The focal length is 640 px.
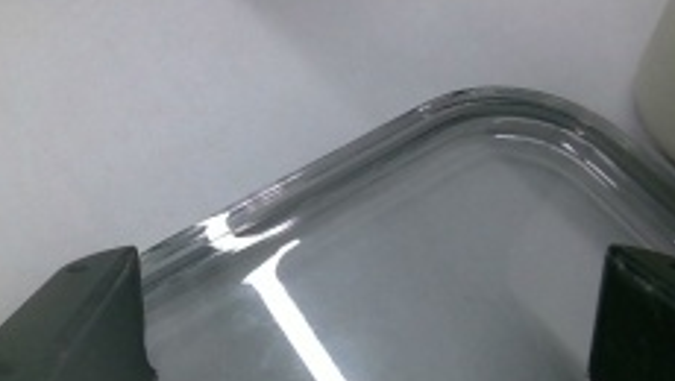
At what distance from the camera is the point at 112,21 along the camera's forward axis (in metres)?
0.155

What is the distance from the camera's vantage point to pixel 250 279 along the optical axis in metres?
0.117

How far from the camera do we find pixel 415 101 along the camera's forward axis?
0.469 ft

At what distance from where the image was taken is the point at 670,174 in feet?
0.425

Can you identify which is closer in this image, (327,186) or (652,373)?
(652,373)

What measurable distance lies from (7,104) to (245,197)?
5.9 cm

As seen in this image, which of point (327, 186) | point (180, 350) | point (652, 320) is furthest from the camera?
point (327, 186)

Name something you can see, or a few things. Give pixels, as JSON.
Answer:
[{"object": "clear tray", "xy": [512, 174]}]

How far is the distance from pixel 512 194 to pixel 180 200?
0.217 ft

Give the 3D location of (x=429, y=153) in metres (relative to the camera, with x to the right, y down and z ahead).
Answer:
(0.019, -0.007, 0.133)

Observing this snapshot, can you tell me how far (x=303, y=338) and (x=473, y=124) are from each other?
58mm

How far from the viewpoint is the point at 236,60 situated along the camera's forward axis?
14.9 cm

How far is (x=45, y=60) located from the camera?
14.8 cm

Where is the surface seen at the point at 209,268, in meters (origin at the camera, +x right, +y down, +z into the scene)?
(-0.024, 0.015, 0.117)

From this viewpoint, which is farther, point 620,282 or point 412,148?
point 412,148

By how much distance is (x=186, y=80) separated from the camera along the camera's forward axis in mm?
145

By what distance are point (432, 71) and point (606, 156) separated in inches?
1.65

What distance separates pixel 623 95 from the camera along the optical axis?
145mm
